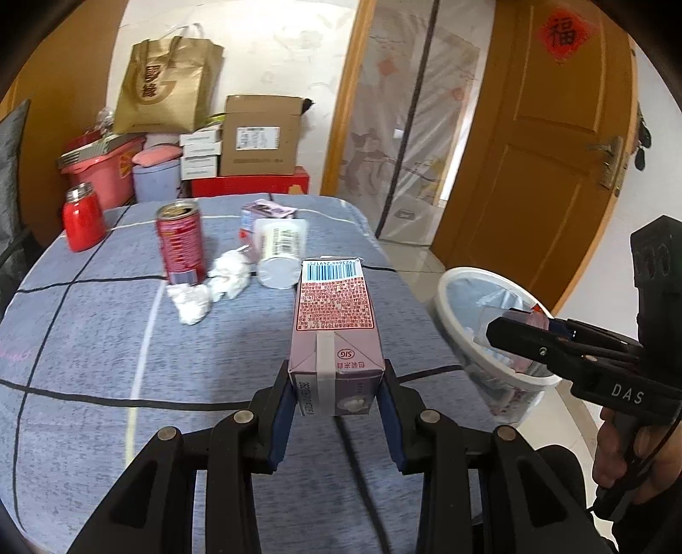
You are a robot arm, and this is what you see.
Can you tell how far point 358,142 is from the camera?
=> The depth is 113.4 centimeters.
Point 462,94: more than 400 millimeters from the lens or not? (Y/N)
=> Y
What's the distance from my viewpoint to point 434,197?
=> Approximately 143.2 centimeters.
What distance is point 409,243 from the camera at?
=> About 162.7 centimeters.
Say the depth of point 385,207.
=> Its depth is about 142.1 centimeters.
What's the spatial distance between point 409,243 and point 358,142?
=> Roughly 73.9 centimeters.
